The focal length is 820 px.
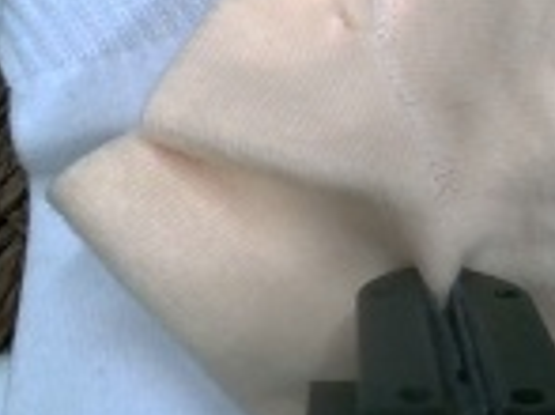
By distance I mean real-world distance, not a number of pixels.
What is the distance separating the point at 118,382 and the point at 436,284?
0.056 meters

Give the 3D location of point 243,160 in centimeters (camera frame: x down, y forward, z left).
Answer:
(-0.5, 9.9, 0.4)

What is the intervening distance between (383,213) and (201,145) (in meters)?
0.025

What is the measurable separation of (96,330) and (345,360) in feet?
0.150

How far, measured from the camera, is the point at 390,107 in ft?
0.333

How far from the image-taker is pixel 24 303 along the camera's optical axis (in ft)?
0.449

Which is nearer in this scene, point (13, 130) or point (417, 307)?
point (417, 307)

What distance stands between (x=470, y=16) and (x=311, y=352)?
48mm

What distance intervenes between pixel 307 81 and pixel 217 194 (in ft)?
0.057

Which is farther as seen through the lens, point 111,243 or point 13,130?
point 13,130

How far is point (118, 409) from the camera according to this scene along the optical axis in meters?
0.133

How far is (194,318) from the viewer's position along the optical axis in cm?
10.0

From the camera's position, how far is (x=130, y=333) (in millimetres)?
136

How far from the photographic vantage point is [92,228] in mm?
98

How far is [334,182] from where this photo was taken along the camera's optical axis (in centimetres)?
10.1

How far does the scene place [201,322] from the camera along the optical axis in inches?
3.94

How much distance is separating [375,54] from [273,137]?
17 millimetres

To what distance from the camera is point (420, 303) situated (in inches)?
3.88

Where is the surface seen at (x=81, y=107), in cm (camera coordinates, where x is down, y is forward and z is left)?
(-1.5, 13.1, 3.0)

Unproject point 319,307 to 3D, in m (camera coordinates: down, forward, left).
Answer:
(0.013, 0.108, -0.006)

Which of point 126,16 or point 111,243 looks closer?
point 111,243
